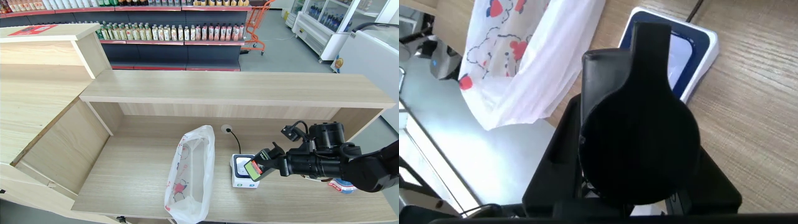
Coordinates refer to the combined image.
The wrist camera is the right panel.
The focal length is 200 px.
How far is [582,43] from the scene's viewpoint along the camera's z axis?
292 mm

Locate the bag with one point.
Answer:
[524,62]

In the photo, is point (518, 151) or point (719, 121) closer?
point (719, 121)

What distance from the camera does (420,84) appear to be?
6.813ft

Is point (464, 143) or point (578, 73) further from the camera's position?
point (464, 143)

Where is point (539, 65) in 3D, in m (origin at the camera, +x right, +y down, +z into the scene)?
(-0.078, -0.061, 0.272)

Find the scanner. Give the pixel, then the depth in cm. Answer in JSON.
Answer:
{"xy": [692, 46], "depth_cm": 18.3}

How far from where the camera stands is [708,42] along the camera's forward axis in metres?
0.174

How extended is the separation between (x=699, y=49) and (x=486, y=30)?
0.999 ft

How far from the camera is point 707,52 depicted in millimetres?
176

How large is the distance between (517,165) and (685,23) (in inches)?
56.57

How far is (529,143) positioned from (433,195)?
97.8 cm

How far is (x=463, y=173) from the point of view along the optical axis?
5.528ft

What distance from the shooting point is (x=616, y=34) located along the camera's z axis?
0.961 ft

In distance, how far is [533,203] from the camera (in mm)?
68

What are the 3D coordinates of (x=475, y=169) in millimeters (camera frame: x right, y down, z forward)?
(-976, 465, 1607)

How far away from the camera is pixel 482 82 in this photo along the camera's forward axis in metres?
0.348

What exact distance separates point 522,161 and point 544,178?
1418mm
